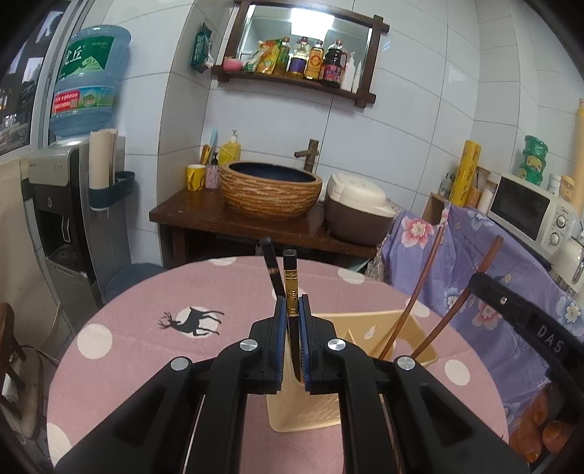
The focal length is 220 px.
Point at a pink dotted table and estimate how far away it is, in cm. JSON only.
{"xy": [146, 346], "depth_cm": 25.5}
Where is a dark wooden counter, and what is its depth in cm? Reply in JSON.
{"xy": [204, 215], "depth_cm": 69.1}
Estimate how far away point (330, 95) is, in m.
0.882
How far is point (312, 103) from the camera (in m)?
0.901
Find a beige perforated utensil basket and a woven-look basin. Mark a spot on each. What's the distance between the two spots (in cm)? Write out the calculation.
Beige perforated utensil basket: pixel (368, 316), depth ≈ 20.4 cm
Woven-look basin: pixel (270, 190), depth ≈ 66.4 cm
Gap in the image plane ≈ 27.6 cm
Depth gap = 66.4 − 20.4 = 46.0 cm
Straight-line distance = √(gap in the image plane² + depth gap²) = √(27.6² + 46.0²) = 53.6 cm
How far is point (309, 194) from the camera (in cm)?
73.6
